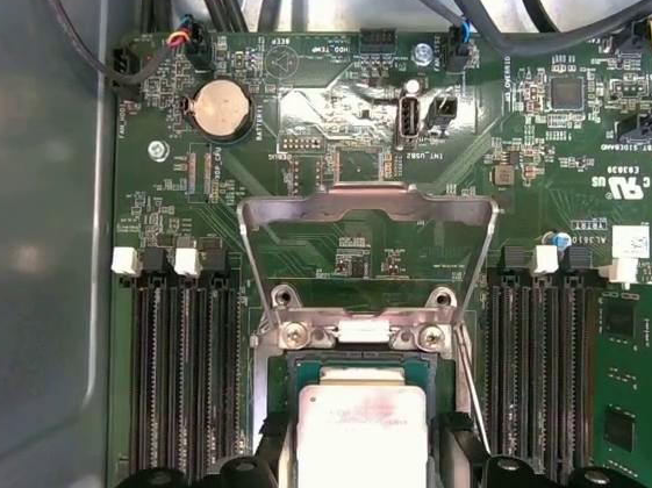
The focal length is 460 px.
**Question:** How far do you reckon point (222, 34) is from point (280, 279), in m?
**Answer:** 0.092 m.

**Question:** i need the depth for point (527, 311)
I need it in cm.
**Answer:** 15.6 cm.

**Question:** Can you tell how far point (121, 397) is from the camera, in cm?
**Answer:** 16.3 cm.

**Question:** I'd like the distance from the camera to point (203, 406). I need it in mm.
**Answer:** 162 mm.

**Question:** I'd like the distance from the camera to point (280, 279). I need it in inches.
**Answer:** 6.4 in.

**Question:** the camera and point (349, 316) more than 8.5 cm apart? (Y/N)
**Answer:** Y.

